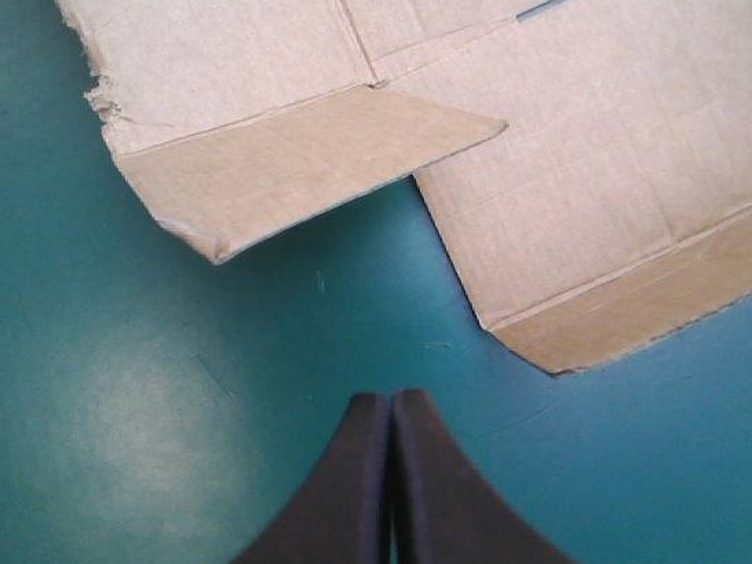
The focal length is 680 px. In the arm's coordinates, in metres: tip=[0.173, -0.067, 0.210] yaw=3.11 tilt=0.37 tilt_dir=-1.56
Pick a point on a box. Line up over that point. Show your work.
Box: pixel (608, 147)
Where the gripper would land: (391, 349)
Offset right in the picture ≈ 0.081 m
Offset up in the picture ≈ 0.072 m
Picture right, in the arm's axes = (cos(yaw), sin(yaw)) = (cos(3.11), sin(3.11)) = (-1.000, 0.032)
Picture up, in the arm's axes = (-sin(yaw), cos(yaw)) = (-0.032, -1.000)
Move = offset right · picture right + offset up · picture up = 0.081 · (-1.000, 0.032) + 0.072 · (-0.032, -1.000) = (-0.083, -0.069) m
Target = tip + move = (0.173, -0.067) + (-0.083, -0.069) = (0.090, -0.136) m
Distance to move = √((-0.083)² + (-0.069)²) = 0.108 m
Lined up already (within 0.02 m)? 0.108 ≥ 0.02, so no
